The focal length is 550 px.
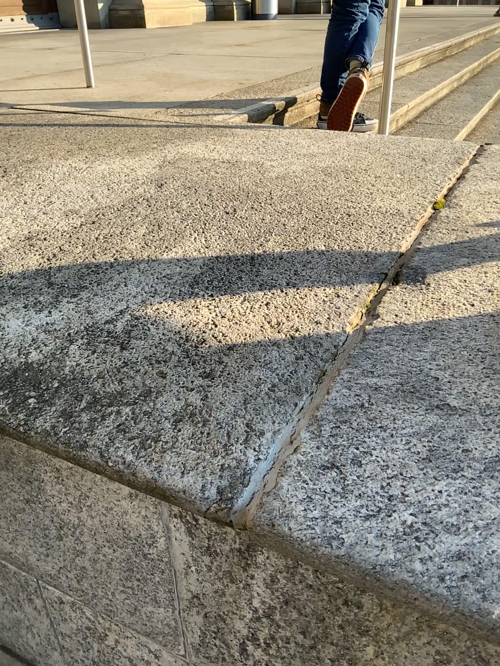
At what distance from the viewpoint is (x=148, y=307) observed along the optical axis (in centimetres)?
74

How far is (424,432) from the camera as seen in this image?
1.71 ft

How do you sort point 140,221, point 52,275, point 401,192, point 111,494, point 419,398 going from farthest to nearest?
point 401,192
point 140,221
point 52,275
point 111,494
point 419,398

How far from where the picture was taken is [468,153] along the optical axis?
4.52ft

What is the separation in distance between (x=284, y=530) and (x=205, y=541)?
298 mm

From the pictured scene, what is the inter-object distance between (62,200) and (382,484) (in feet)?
2.93

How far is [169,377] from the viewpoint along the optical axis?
61 cm

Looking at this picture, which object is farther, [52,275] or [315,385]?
[52,275]

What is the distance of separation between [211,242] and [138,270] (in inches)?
5.6

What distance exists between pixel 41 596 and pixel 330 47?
2.18 m

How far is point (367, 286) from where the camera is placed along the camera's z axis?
77 centimetres

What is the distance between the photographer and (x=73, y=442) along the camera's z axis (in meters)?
0.53

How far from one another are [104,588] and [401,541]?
677 mm

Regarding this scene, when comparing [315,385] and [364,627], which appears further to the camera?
[364,627]

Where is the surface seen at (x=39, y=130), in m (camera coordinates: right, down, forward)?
(-0.66, -0.61, 1.73)

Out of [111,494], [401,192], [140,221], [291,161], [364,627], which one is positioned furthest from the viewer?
[291,161]

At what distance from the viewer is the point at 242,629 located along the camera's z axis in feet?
2.52

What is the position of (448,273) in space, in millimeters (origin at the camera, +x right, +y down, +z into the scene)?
(284, -75, 791)

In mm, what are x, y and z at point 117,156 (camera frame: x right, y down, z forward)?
(-336, -433, 1411)

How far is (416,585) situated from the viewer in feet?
1.32

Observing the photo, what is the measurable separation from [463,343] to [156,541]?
49cm

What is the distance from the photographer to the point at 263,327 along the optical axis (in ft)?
2.23

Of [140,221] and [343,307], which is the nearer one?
[343,307]
